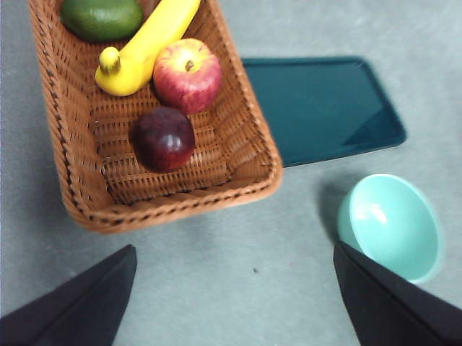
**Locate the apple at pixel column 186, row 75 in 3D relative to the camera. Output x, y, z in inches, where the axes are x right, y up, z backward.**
[-1.9, 3.7, -12.5]

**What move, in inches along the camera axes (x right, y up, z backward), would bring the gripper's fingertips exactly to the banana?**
[-4.1, 4.8, -7.0]

